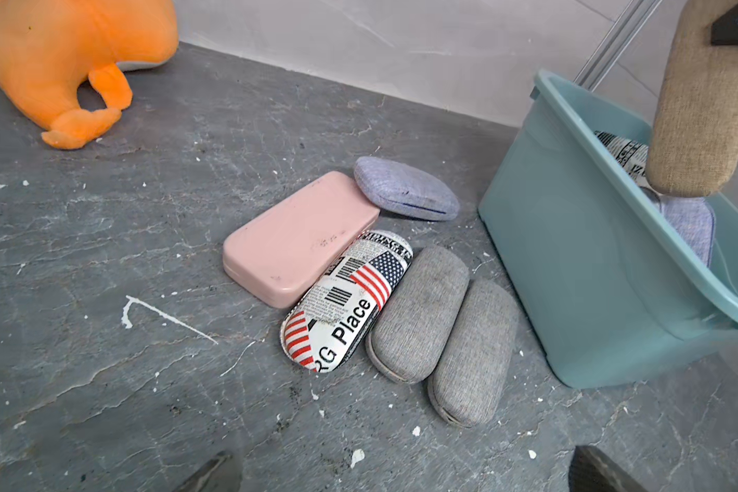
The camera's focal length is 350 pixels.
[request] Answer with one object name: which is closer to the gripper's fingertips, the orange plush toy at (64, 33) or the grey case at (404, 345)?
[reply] the grey case
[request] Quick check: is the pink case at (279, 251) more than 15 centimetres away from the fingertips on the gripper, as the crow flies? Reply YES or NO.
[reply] YES
